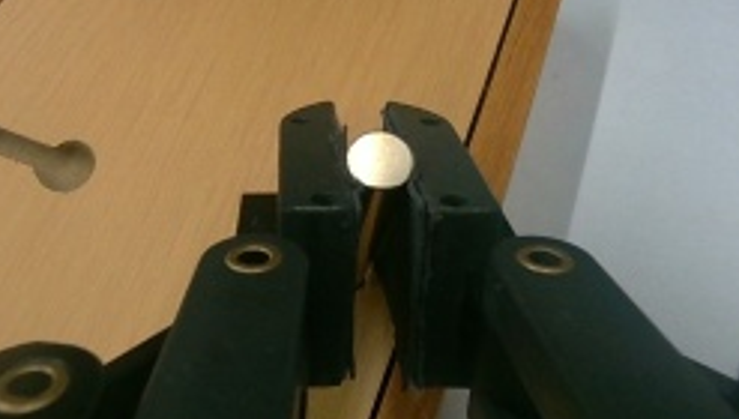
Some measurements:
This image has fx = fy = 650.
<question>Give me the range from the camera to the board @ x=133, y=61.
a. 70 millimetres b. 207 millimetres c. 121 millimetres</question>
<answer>c. 121 millimetres</answer>
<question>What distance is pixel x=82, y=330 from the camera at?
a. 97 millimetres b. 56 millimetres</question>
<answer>a. 97 millimetres</answer>
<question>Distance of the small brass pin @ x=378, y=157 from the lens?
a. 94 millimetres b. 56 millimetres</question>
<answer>a. 94 millimetres</answer>
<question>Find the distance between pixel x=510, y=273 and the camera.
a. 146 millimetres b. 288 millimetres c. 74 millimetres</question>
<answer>c. 74 millimetres</answer>
